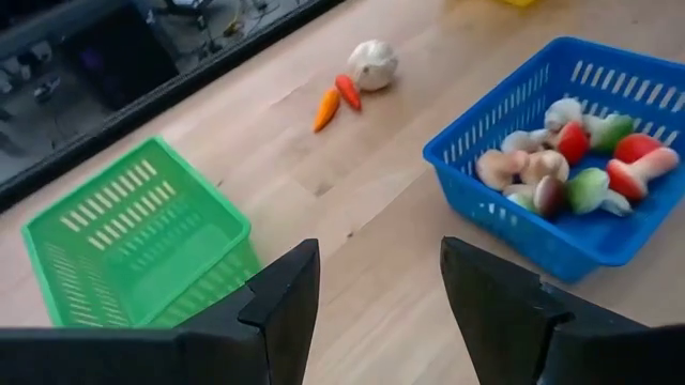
To be in line with the blue basket located at (622, 81), the fingertips should slide 17.6 centimeters right.
Right now, the green basket located at (141, 252) is 25.1 centimeters from the gripper tips.
Distance from the claw tips to the white garlic-like bulb located at (371, 62) is estimated at 25.7 centimeters.
The Euclidean distance from the gripper fingertips to the orange carrot located at (329, 105) is 24.9 centimeters.
